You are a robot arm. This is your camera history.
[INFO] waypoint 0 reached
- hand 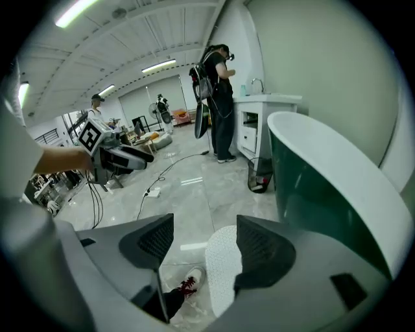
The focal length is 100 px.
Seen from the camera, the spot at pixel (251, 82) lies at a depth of 1.115 m.
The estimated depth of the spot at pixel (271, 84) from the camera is 0.960 m.
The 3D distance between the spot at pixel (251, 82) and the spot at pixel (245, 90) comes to 0.155 m.
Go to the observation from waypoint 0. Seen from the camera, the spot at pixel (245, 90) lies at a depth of 1.246 m.
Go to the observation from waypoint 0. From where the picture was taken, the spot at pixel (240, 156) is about 1.392 m away.
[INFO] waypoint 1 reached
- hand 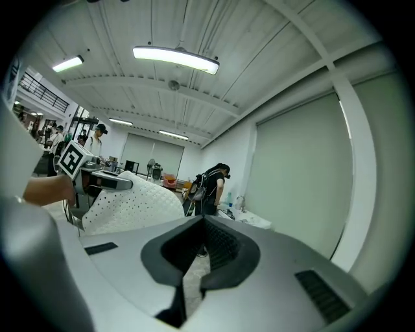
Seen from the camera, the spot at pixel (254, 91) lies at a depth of 1.452 m.
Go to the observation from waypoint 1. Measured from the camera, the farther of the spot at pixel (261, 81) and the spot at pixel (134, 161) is the spot at pixel (134, 161).
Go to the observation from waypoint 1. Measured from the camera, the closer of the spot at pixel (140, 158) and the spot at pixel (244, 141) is the spot at pixel (244, 141).
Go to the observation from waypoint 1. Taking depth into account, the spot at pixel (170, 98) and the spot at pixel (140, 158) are 3.658 m apart.
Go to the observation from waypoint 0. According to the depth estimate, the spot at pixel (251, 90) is 1.143 m from the camera.
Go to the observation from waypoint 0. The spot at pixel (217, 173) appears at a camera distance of 1.161 m.
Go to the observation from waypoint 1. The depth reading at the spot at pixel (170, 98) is 2.137 m.
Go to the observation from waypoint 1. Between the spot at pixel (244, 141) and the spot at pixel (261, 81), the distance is 1.211 m.
